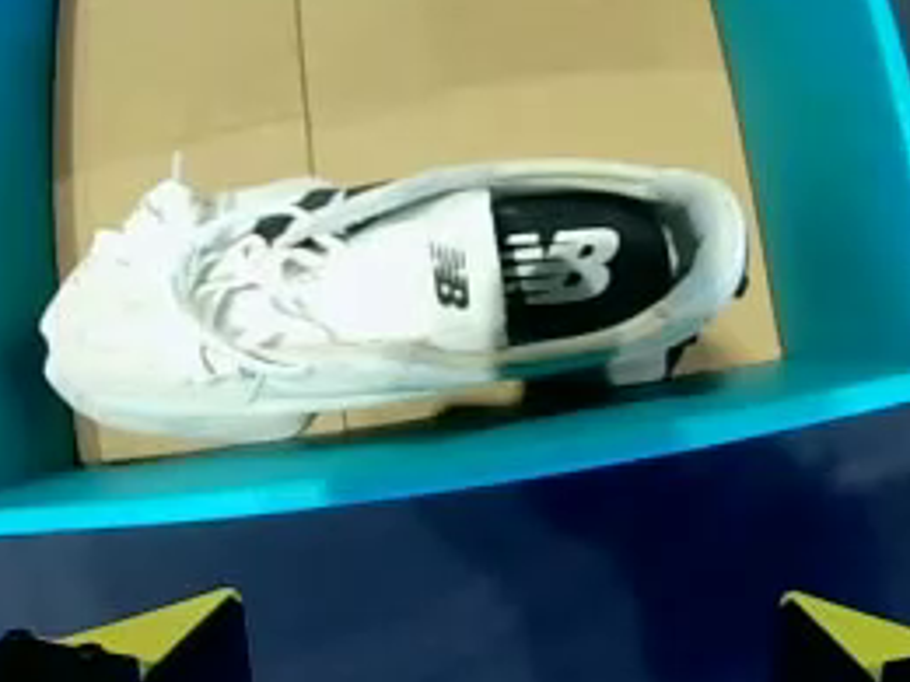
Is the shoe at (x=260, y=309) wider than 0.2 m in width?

nope

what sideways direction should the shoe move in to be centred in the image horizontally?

right

